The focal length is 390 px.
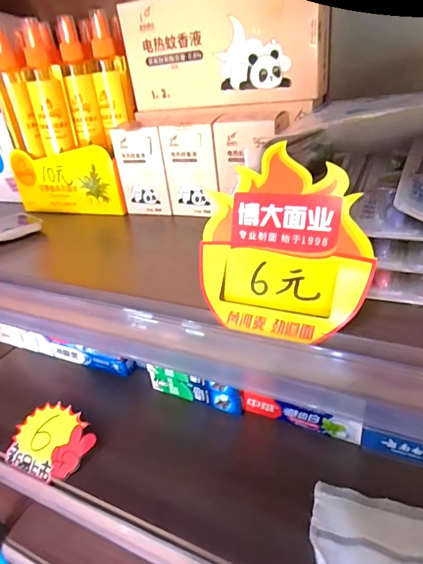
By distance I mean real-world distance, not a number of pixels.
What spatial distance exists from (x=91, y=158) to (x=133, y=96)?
3.84 inches

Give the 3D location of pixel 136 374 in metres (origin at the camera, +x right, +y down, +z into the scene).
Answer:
(-0.153, 0.189, 0.795)

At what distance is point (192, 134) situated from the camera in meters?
0.423

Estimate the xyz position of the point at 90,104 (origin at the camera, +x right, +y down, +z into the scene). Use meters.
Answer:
(-0.156, -0.230, 0.502)

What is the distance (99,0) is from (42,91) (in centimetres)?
15.9

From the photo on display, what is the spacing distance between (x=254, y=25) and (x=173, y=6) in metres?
0.093

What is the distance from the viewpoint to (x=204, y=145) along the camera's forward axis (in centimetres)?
42.5

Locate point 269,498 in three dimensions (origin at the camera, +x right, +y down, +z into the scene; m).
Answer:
(0.105, 0.391, 0.702)

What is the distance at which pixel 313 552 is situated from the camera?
0.471 metres

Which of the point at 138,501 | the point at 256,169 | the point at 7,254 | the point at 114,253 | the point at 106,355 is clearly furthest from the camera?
the point at 106,355

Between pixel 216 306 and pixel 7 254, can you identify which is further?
pixel 7 254

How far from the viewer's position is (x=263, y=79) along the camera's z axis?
0.424 metres

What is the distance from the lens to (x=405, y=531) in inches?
18.68

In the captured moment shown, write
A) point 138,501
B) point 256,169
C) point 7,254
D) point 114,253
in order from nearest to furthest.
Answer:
point 256,169 < point 7,254 < point 114,253 < point 138,501

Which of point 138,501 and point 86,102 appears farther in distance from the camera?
point 138,501

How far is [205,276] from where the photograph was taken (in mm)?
293

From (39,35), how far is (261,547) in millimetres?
837

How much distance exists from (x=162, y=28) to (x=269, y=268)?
0.334 metres

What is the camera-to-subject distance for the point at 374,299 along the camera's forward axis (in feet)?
0.885

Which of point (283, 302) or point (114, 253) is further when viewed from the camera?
point (114, 253)

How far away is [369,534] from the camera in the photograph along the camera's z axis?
48.1 centimetres

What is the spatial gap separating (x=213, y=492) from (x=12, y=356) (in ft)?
1.757

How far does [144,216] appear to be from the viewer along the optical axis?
51.0 cm
